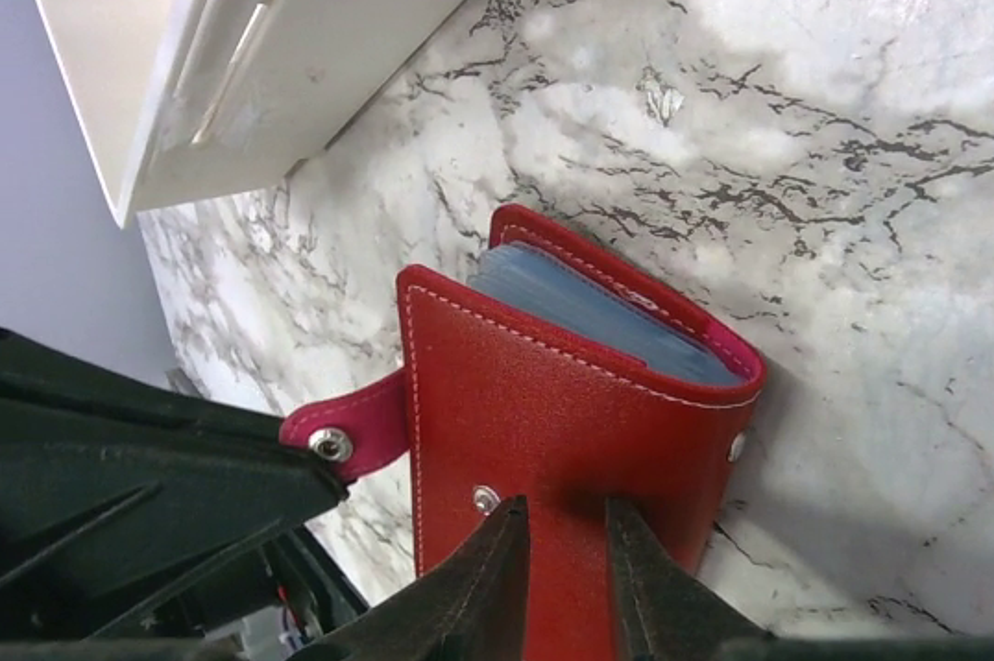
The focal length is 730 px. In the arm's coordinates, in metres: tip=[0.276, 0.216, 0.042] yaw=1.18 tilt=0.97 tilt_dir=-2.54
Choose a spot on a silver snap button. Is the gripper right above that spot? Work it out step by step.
Silver snap button: at (327, 444)
Going straight down, the gripper lands at: (581, 509)
Gap right in the image ~ -0.049 m
Gap up in the image ~ 0.008 m
Image right, in the arm's axes = (cos(yaw), sin(yaw)) = (cos(1.18), sin(1.18)) = (0.381, 0.925)
Image up, in the arm's axes = (-sin(yaw), cos(yaw)) = (-0.925, 0.381)
Move = gap right * image right + gap up * image up = -0.049 * (0.381, 0.925) + 0.008 * (-0.925, 0.381) = (-0.026, -0.042) m
Goal = tip + move = (0.276, 0.216) + (-0.026, -0.042) = (0.250, 0.174) m
Length of the move = sqrt((-0.026)**2 + (-0.042)**2) = 0.049 m
Lined up (within 0.02 m)? 0.049 >= 0.02, so no
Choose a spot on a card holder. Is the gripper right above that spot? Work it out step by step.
Card holder: at (509, 405)
Going straight down, the gripper lands at: (581, 509)
Gap right in the image ~ -0.014 m
Gap up in the image ~ 0.020 m
Image right, in the arm's axes = (cos(yaw), sin(yaw)) = (cos(1.18), sin(1.18)) = (0.381, 0.925)
Image up, in the arm's axes = (-sin(yaw), cos(yaw)) = (-0.925, 0.381)
Move = gap right * image right + gap up * image up = -0.014 * (0.381, 0.925) + 0.020 * (-0.925, 0.381) = (-0.024, -0.005) m
Goal = tip + move = (0.276, 0.216) + (-0.024, -0.005) = (0.252, 0.211) m
Length of the move = sqrt((-0.024)**2 + (-0.005)**2) = 0.025 m
Lined up (within 0.02 m)? 0.025 >= 0.02, so no
